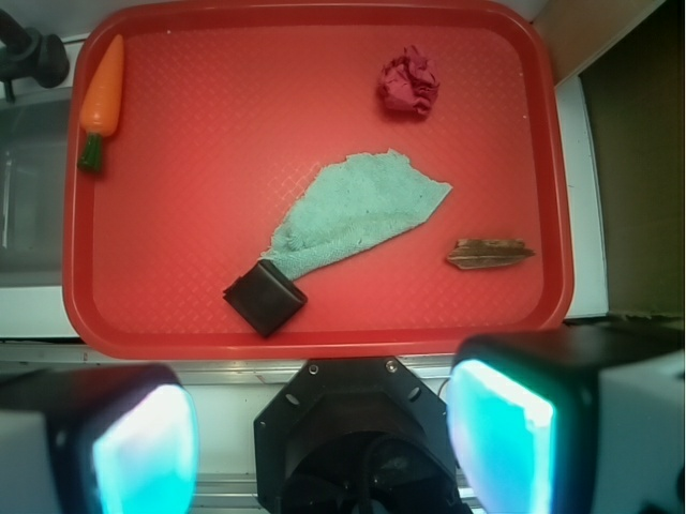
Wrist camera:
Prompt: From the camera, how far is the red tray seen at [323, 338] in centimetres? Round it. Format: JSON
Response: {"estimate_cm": 28}

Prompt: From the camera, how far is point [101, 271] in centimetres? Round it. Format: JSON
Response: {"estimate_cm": 29}

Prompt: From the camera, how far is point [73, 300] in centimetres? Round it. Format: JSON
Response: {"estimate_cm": 27}

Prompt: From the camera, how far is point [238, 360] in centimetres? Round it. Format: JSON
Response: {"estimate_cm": 29}

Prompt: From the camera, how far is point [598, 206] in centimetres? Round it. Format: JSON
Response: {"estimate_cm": 31}

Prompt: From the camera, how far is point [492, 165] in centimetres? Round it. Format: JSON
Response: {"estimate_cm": 30}

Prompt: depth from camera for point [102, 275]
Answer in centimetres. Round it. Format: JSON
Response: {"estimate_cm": 29}

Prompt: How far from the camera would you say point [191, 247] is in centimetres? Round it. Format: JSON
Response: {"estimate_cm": 29}

